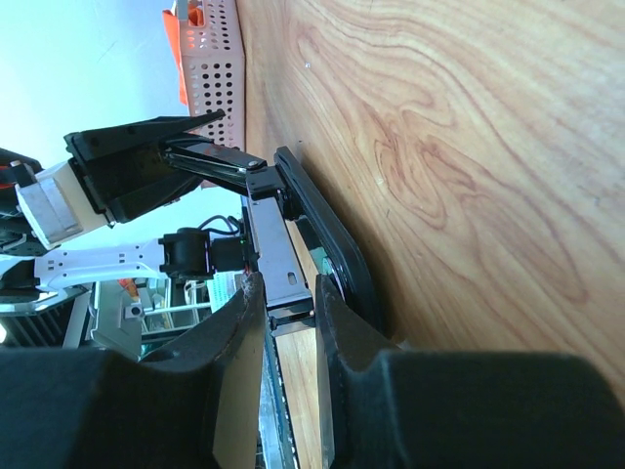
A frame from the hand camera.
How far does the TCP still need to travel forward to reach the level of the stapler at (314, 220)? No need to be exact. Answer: 3 cm
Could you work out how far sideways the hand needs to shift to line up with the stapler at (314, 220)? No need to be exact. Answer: right: 1 cm
